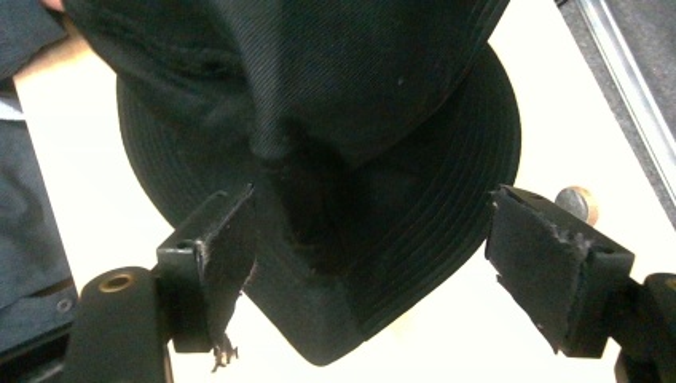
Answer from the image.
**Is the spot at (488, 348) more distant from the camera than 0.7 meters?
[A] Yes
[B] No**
B

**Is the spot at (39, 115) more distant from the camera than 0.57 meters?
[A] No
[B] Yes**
A

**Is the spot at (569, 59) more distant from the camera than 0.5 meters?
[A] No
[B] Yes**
A

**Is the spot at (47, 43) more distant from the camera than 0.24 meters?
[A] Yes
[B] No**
A

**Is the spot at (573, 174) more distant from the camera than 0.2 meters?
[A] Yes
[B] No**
A

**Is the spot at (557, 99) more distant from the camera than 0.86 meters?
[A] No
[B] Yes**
A

